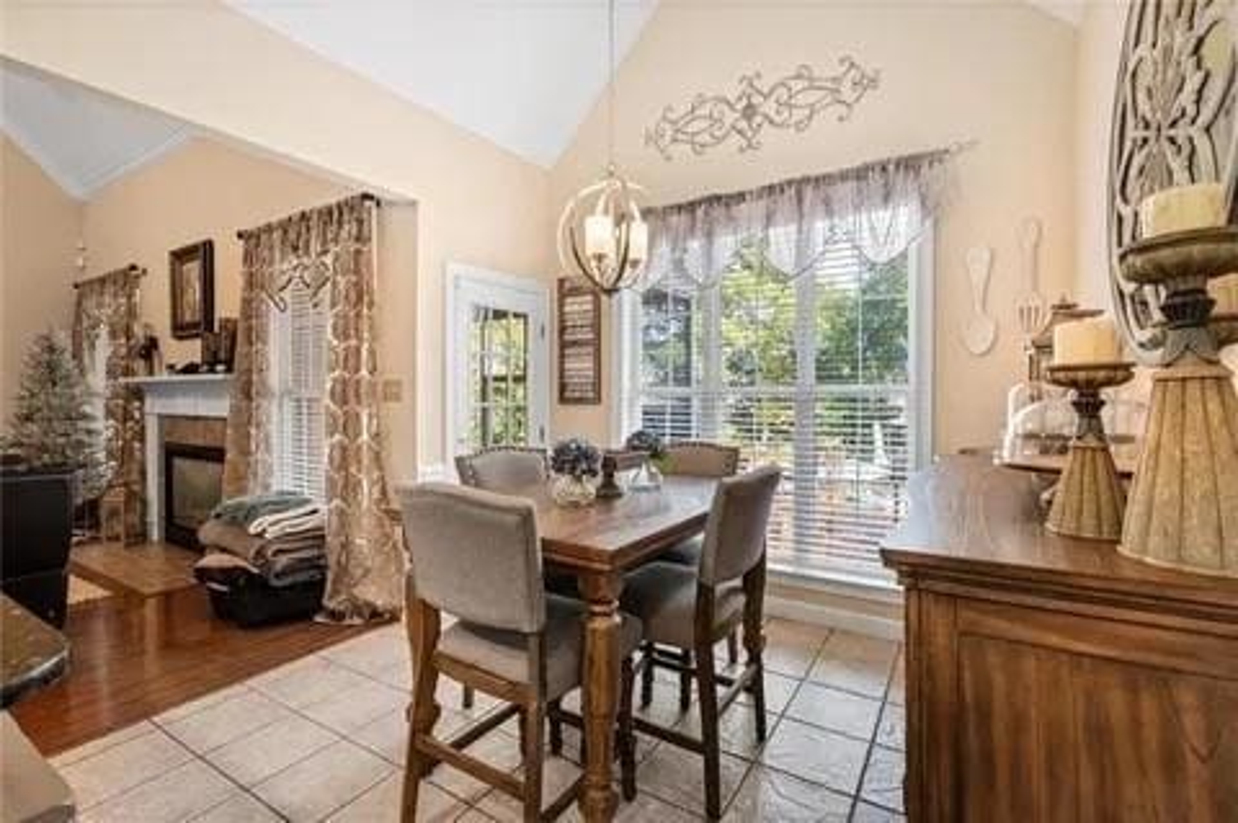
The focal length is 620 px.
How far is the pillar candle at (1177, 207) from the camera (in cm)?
82.9
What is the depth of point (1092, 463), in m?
1.01
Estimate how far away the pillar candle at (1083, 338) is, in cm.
105.5
